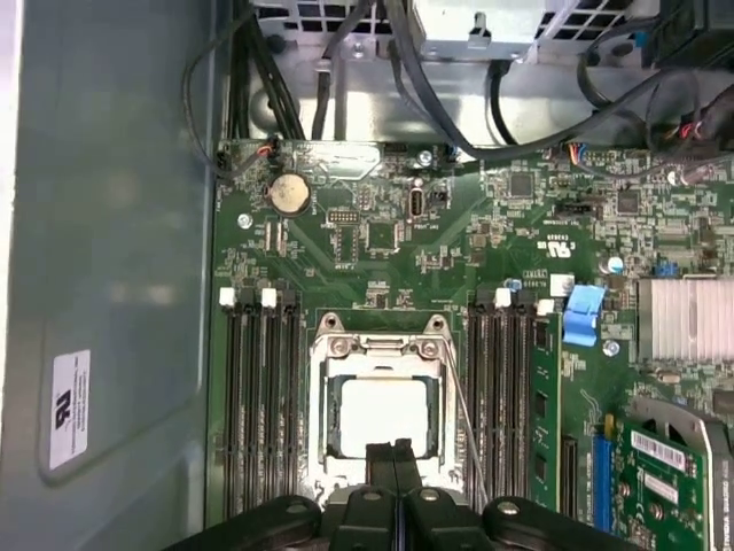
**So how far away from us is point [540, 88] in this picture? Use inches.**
10.2in

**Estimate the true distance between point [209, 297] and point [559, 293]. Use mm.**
183mm

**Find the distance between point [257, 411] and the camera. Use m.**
0.232m

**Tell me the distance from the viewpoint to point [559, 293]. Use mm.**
239mm

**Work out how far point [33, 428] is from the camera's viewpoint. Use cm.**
11.2cm

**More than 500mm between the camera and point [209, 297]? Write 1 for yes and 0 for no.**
0

